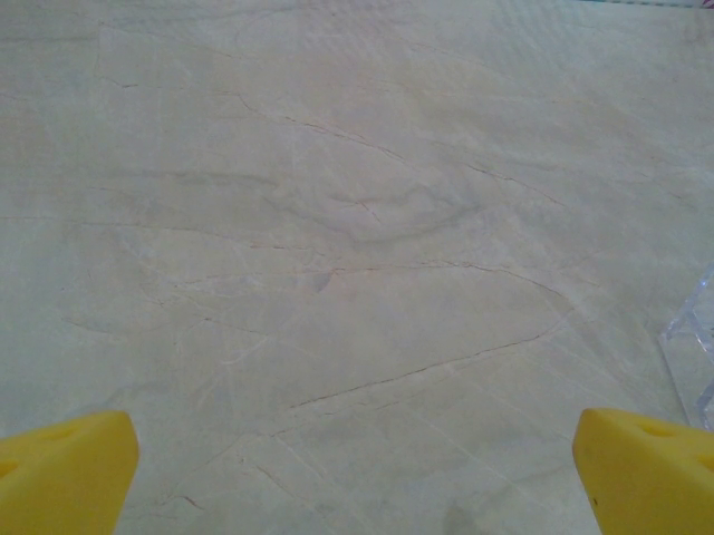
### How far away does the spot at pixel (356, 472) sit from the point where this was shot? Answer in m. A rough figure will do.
0.14

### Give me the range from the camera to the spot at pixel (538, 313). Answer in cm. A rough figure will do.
17

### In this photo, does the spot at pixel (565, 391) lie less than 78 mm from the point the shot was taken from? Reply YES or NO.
NO

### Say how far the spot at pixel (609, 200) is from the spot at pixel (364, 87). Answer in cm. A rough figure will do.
15

